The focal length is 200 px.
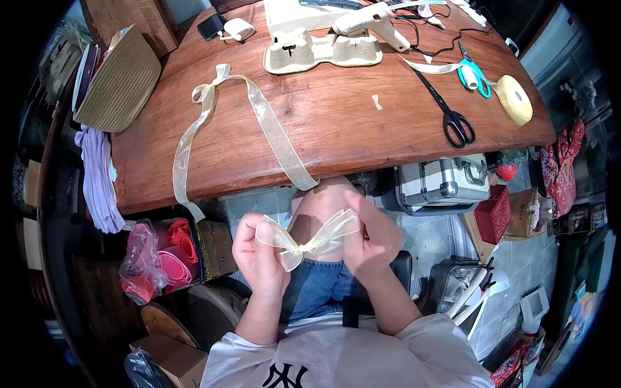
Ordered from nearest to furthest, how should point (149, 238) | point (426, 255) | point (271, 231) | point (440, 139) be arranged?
point (271, 231) < point (440, 139) < point (149, 238) < point (426, 255)

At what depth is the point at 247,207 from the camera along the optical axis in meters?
1.04

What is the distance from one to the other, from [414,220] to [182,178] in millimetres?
1048

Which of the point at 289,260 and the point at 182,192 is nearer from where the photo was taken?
the point at 289,260

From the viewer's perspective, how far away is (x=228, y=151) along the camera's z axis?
0.951 feet

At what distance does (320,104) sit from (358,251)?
216 mm

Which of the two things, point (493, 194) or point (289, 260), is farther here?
point (493, 194)

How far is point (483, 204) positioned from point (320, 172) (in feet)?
2.90

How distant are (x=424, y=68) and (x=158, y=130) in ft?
1.86

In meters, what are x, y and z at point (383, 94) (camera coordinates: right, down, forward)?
(0.104, -0.147, 0.287)

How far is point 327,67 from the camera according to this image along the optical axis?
0.996ft

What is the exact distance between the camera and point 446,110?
0.892ft

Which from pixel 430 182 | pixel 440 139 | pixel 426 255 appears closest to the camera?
pixel 440 139

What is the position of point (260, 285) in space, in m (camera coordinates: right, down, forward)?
(-0.067, 0.114, 0.202)

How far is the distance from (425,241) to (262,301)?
100.4 cm

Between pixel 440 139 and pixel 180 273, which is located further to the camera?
pixel 180 273

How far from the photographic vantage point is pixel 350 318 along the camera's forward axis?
12.80 inches

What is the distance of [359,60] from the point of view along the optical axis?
0.29 m

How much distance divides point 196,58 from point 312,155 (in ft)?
1.36

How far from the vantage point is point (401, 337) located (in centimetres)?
26.1

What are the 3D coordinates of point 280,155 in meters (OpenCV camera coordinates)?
(-0.055, -0.043, 0.277)

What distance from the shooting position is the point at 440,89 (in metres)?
0.28

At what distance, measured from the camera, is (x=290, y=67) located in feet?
0.98
